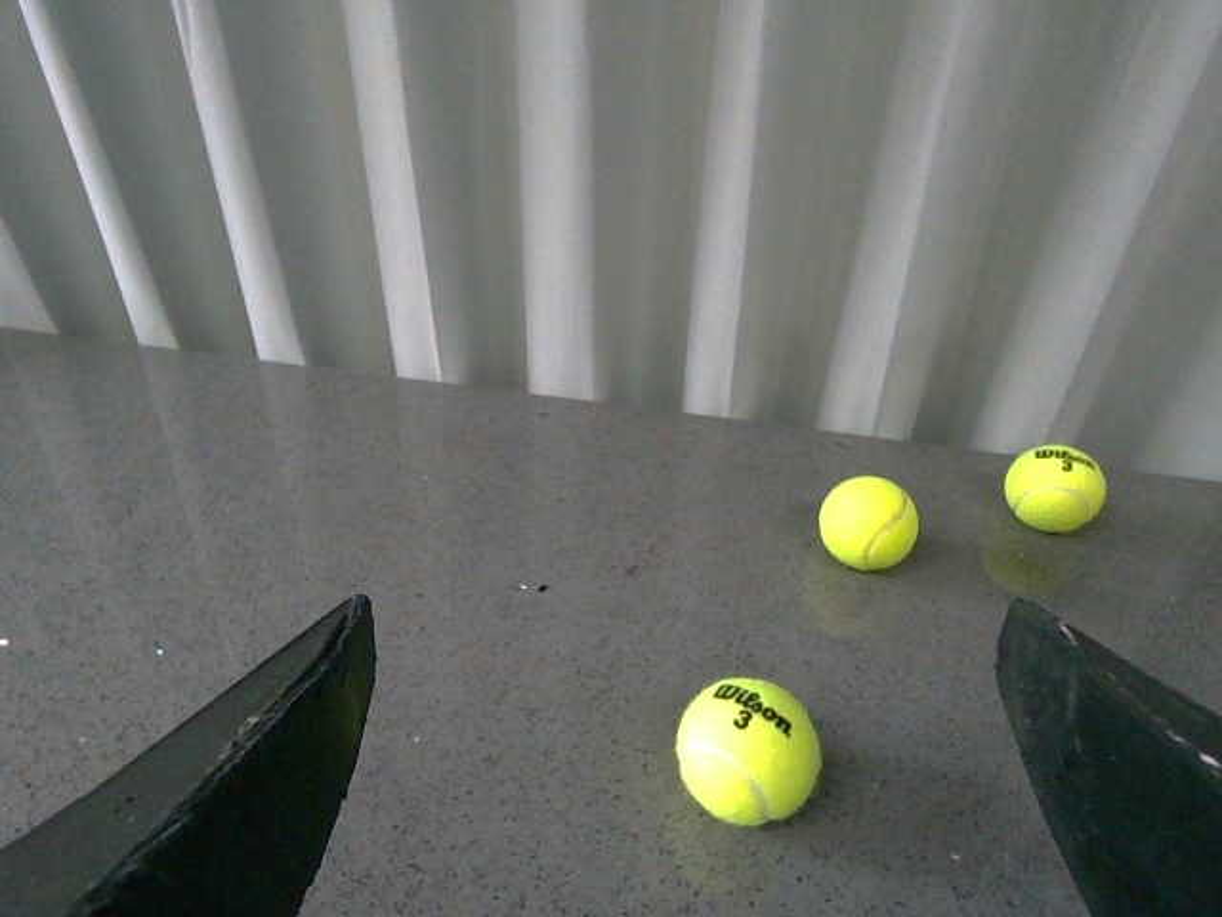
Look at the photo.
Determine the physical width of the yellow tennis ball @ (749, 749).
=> 2.6 inches
